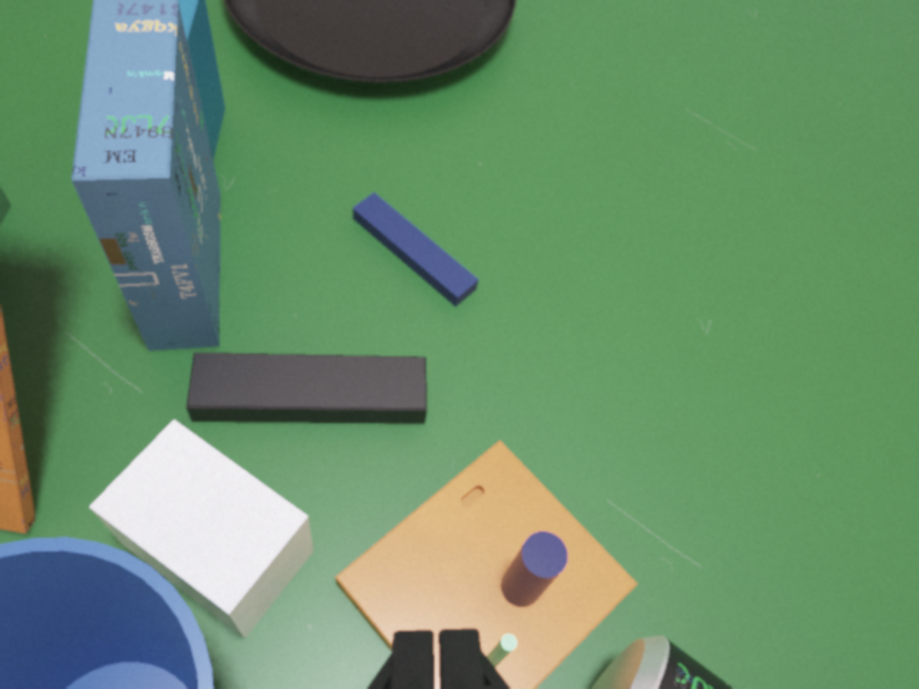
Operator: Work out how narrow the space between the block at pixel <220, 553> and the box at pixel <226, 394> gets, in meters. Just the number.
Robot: 0.016
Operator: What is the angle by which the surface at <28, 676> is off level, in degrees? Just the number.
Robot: 82
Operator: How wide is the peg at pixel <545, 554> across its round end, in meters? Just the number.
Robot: 0.014
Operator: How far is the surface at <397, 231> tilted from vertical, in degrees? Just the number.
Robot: 89
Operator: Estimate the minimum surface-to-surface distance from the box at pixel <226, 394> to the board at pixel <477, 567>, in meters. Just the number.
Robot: 0.025
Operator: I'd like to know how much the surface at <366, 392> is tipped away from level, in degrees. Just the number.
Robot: 0
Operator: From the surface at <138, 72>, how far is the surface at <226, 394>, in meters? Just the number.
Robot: 0.109
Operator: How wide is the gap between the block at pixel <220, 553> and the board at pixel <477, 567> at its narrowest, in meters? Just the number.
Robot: 0.013
